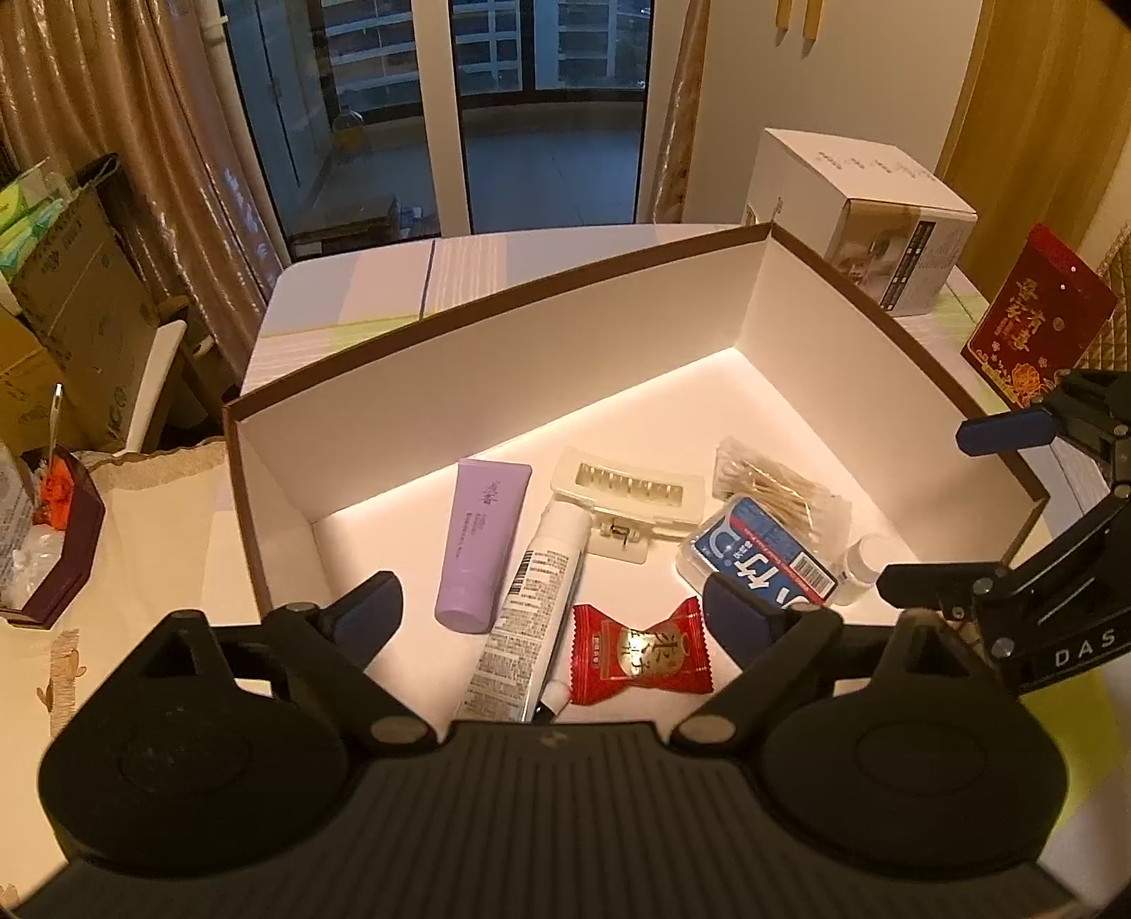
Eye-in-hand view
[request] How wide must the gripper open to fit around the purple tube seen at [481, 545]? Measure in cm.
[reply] 3.6cm
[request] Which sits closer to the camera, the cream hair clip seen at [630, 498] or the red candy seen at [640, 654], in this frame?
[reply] I'd say the red candy.
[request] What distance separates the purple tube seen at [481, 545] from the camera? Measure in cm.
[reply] Somewhere near 28.0cm.
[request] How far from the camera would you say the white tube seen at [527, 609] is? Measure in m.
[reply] 0.256m, roughly.
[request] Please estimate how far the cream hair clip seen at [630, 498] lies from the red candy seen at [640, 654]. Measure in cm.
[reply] About 8.9cm, straight-line.
